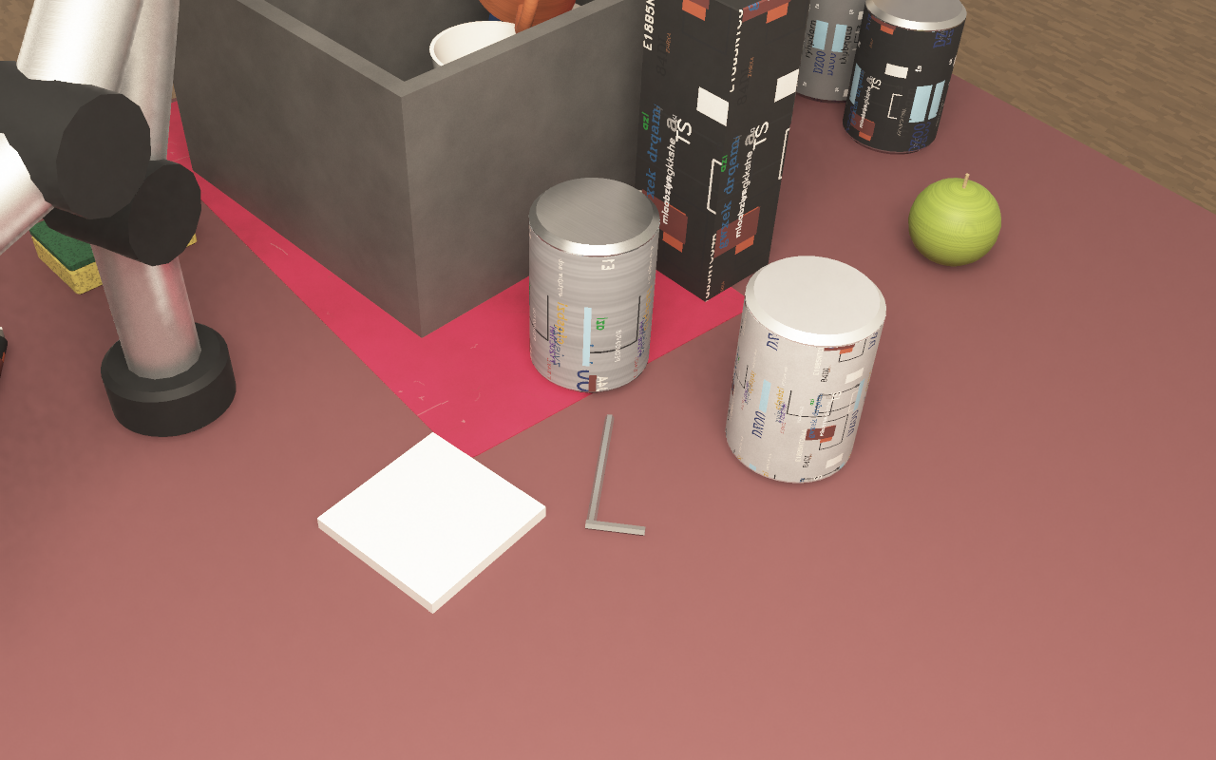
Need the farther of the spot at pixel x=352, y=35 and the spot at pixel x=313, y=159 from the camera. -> The spot at pixel x=352, y=35
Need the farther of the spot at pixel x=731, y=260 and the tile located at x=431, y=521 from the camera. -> The spot at pixel x=731, y=260
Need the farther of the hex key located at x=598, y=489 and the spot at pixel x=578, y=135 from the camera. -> The spot at pixel x=578, y=135
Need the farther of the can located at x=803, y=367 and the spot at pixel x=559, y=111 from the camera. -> The spot at pixel x=559, y=111
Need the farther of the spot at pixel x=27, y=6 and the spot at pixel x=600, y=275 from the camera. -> The spot at pixel x=27, y=6
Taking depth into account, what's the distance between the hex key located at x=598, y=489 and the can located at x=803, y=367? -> 13.4 centimetres
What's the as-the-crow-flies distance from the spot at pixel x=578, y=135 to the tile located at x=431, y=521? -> 27.7 centimetres
